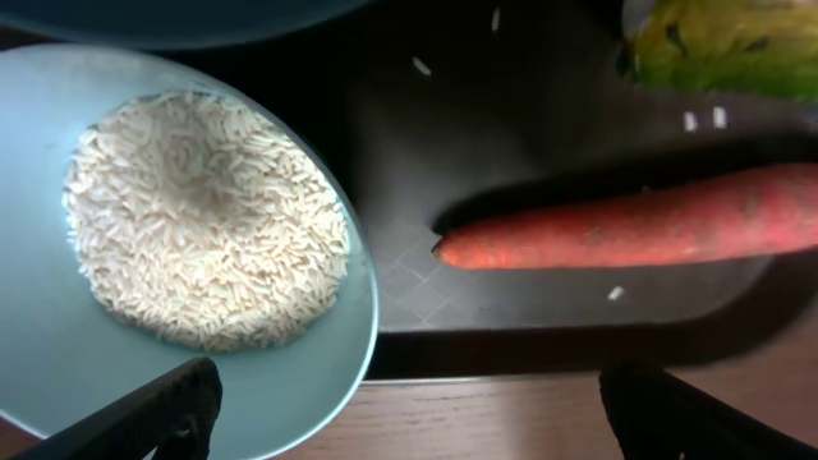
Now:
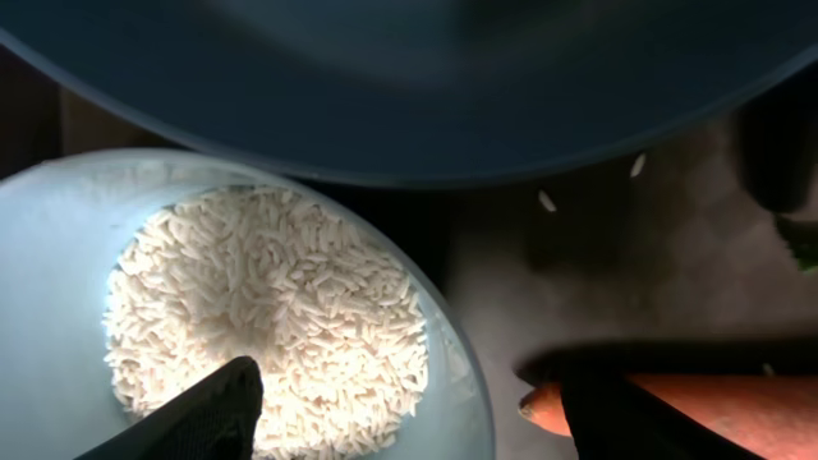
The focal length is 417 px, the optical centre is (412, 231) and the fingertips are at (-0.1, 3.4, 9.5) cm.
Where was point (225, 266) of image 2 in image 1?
[151, 167]
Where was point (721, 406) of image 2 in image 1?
[594, 220]
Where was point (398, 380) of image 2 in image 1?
[326, 246]
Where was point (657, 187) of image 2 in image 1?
[518, 36]
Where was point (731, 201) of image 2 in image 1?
[593, 40]
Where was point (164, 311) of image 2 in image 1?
[112, 216]
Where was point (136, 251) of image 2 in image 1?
[76, 171]
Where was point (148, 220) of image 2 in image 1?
[79, 141]
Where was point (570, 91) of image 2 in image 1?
out of view
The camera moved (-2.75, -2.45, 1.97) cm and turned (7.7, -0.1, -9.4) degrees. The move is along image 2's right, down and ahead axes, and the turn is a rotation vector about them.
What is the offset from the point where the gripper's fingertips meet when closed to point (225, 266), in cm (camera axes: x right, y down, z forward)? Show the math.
Same point in image 1: (151, 167)
Lens distortion: small
Corrected for the turn = (151, 167) rotated by (-7.7, 0.1, 9.4) degrees = (166, 183)
Parallax in y = 183 - 266 = -83 px
Pixels from centre = 183 - 231 = -48 px
Depth = (focal length · move down - pixels from centre · move ahead) / parallax = (417 · (-2.45) - (-48) · 1.97) / (-83) = (-1021.65 - (-94.56)) / (-83) = -927.09 / (-83) = 11.2 cm
Right of the camera = (x - centre x) · depth / focal length = (225 - 412) · 11.2 / 417 = -5.0 cm
Down from the camera = (y - centre y) · depth / focal length = (266 - 231) · 11.2 / 417 = 0.9 cm
Offset = (right, down, depth) - fingertips = (-5.0, 0.9, 11.2) - (-0.1, 3.4, 9.5) = (-4.9, -2.5, 1.7) cm
If I closed now, would that point be between the fingertips? no
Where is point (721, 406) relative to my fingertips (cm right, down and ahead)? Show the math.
Same point in image 1: (594, 220)
Lens distortion: small
Corrected for the turn = (594, 220) rotated by (-7.7, 0.1, 9.4) degrees = (591, 306)
Parallax in x = 591 - 721 = -130 px
Pixels from centre = 591 - 412 = 179 px
Depth = (focal length · move right - pixels from centre · move ahead) / parallax = (417 · (-2.75) - 179 · 1.97) / (-130) = (-1146.75 - 352.63) / (-130) = -1499.38 / (-130) = 11.5 cm
Right of the camera = (x - centre x) · depth / focal length = (721 - 412) · 11.5 / 417 = 8.5 cm
Down from the camera = (y - centre y) · depth / focal length = (406 - 231) · 11.5 / 417 = 4.8 cm
Offset = (right, down, depth) - fingertips = (8.5, 4.8, 11.5) - (-0.1, 3.4, 9.5) = (8.6, 1.4, 2.0) cm
If I closed now, would that point be between the fingertips? no
